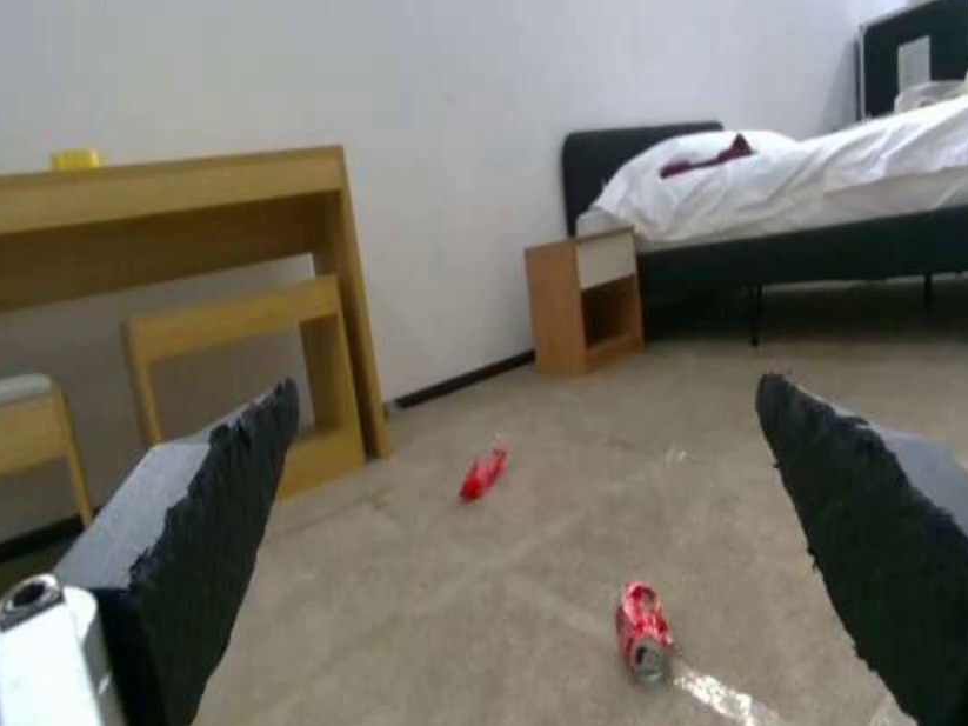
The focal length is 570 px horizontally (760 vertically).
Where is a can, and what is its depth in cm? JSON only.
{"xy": [641, 631], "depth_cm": 78.6}
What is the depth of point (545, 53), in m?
2.900
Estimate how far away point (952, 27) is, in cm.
434.0
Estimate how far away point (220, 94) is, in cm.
207.6
